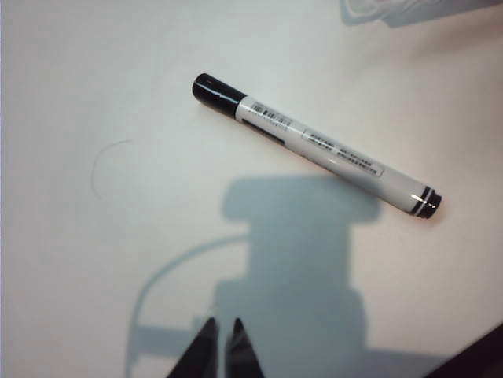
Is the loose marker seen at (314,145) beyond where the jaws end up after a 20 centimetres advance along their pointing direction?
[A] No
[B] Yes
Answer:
A
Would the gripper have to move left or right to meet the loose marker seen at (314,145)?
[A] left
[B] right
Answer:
B
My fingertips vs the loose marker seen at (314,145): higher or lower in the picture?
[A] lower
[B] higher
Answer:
A
